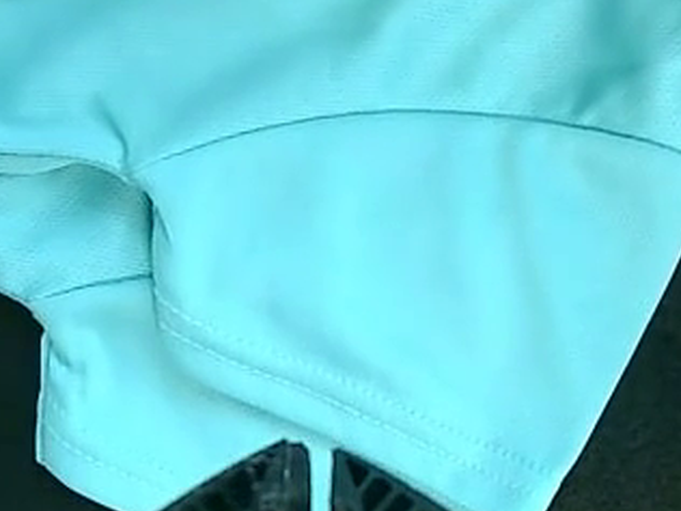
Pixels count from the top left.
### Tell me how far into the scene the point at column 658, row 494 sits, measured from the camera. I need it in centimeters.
25.2 centimeters.

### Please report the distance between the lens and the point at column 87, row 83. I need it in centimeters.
22.1 centimeters.

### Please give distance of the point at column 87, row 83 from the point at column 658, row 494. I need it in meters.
0.176 meters.

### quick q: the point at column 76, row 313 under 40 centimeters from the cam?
Yes.

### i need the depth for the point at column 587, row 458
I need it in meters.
0.252 meters.

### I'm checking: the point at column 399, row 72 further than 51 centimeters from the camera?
No.

